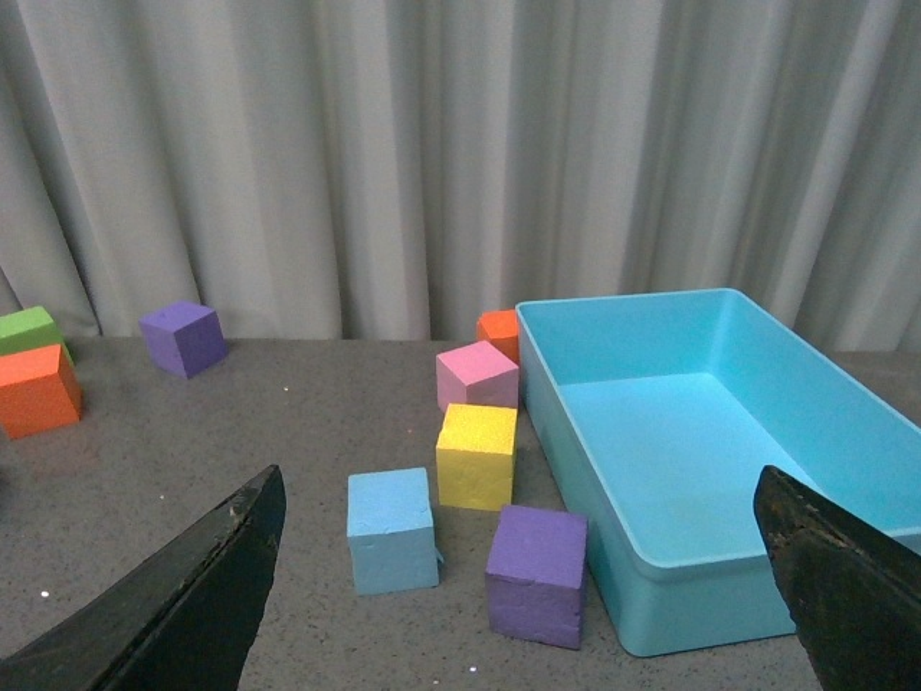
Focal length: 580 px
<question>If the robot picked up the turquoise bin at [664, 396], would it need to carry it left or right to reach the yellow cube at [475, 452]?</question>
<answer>Left.</answer>
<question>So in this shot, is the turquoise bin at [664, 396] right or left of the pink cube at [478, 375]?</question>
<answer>Right.</answer>
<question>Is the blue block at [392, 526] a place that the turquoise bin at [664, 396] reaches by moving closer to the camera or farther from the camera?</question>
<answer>Closer.</answer>
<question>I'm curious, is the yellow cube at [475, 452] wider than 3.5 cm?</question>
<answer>Yes.</answer>
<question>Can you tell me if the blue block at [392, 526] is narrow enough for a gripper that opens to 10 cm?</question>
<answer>Yes.</answer>
